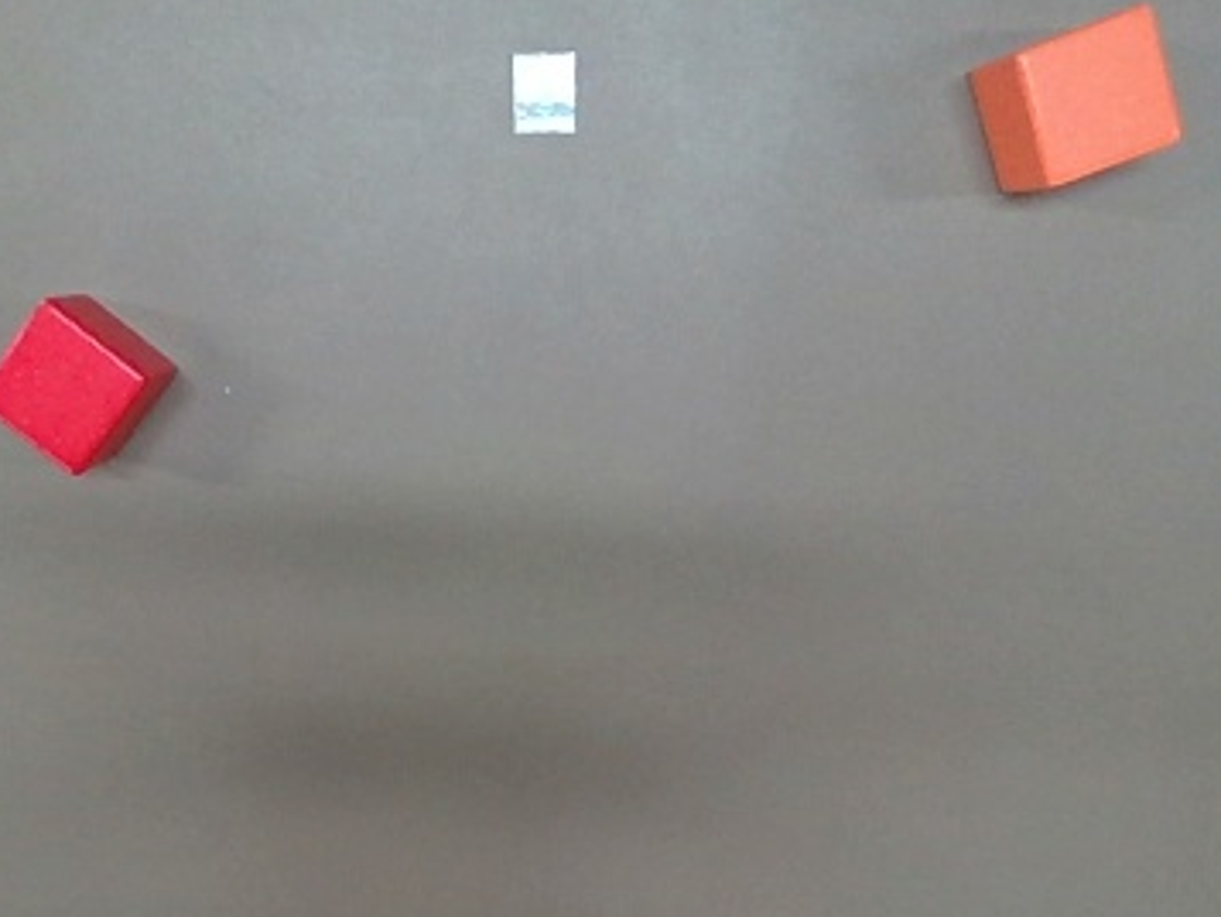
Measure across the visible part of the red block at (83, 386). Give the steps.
Physical size ≈ 5.4 cm
Endpoints: (19, 336), (135, 427)
Size in the image = √((135 − 19)² + (427 − 336)²) = 147 px
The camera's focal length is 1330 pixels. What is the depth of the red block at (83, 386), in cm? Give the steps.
Distance from the camera = focal length × physical size ÷ size in the image = 1330 × 5.4 ÷ 147 = 48.9 cm
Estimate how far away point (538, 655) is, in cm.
57.4
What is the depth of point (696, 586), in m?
0.564
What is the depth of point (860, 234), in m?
0.527
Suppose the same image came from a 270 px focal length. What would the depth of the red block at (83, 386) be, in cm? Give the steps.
Distance from the camera = focal length × physical size ÷ size in the image = 270 × 5.4 ÷ 147 = 9.9 cm
